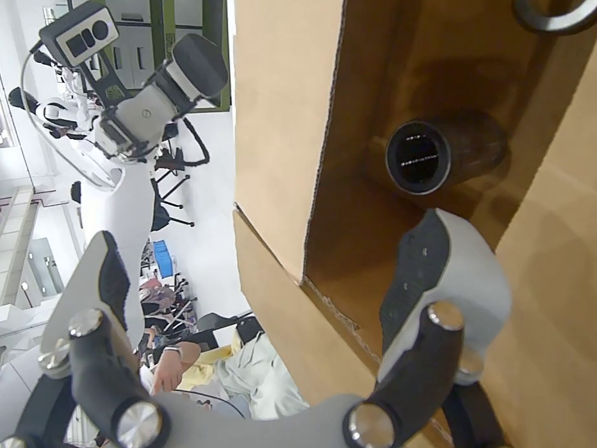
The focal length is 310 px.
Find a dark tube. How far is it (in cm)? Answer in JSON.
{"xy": [465, 146], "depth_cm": 18.6}
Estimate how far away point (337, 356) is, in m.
0.191
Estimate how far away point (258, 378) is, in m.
0.934
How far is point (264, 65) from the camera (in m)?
0.174
